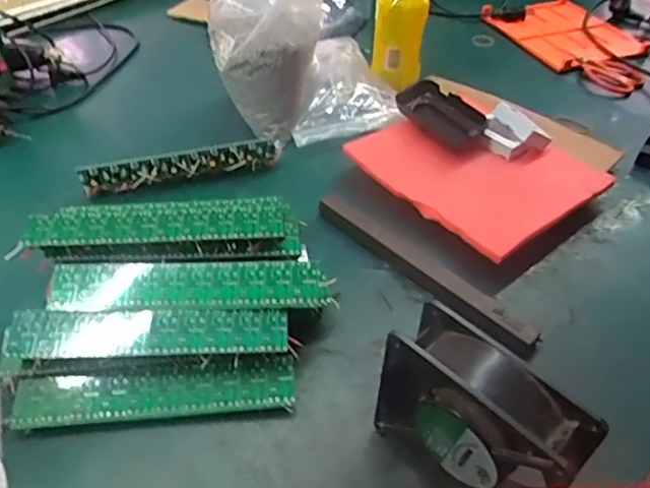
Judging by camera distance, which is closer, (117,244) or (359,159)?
(117,244)

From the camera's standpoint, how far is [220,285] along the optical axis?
440 millimetres

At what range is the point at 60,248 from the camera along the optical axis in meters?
0.447

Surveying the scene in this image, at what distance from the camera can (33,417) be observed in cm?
40.6

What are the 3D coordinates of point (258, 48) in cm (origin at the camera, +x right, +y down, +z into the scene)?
(-7.2, -21.2, 61.5)

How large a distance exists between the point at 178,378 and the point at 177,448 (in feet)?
0.168

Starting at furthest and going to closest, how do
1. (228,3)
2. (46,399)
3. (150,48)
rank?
(150,48), (228,3), (46,399)

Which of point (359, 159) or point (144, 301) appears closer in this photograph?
point (144, 301)

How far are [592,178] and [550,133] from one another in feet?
0.207

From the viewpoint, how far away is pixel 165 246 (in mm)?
457

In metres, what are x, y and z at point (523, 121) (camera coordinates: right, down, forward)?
(0.202, -0.125, 0.581)

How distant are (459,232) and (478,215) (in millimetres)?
27

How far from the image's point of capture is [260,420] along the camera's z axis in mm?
420

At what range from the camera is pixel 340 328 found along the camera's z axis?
1.556 ft

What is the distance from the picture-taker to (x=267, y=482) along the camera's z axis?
0.391 meters

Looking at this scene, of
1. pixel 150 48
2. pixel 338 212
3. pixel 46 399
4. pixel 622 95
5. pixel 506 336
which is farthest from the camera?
pixel 150 48

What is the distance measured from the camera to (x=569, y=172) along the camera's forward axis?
0.582 meters

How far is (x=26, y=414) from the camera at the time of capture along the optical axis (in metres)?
0.407

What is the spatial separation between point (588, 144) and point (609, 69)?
18.6 centimetres

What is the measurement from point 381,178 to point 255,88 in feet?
0.584

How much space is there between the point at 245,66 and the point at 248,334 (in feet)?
1.065

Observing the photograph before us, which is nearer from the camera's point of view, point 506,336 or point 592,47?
point 506,336

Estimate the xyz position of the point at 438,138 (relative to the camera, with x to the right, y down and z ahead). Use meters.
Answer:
(0.122, -0.113, 0.613)
